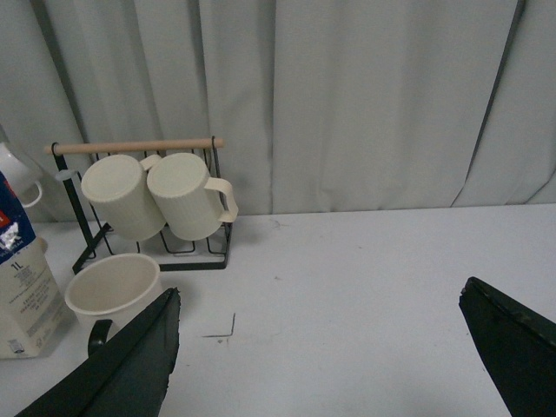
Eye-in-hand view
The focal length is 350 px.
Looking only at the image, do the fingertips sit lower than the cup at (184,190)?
Yes.
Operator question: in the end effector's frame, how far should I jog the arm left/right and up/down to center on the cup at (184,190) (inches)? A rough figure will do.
5 inches left, then 4 inches down.
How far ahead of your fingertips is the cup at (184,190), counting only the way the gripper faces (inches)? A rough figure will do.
11 inches.
